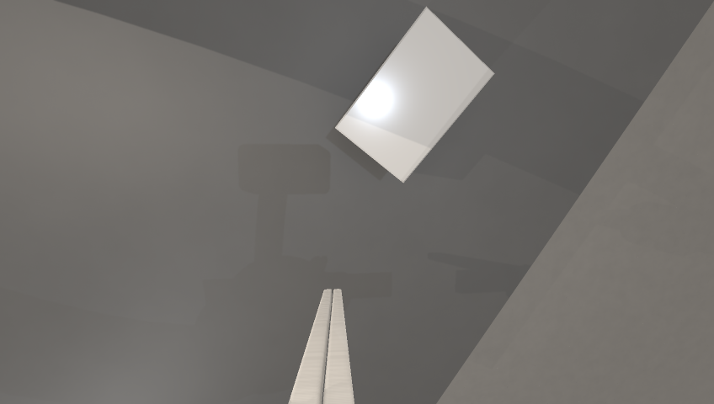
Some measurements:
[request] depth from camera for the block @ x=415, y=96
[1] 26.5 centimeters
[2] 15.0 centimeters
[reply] [2] 15.0 centimeters
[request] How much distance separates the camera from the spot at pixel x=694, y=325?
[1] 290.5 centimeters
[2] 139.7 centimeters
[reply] [2] 139.7 centimeters
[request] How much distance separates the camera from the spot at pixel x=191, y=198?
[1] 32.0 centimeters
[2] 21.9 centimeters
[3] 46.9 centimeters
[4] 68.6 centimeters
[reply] [2] 21.9 centimeters
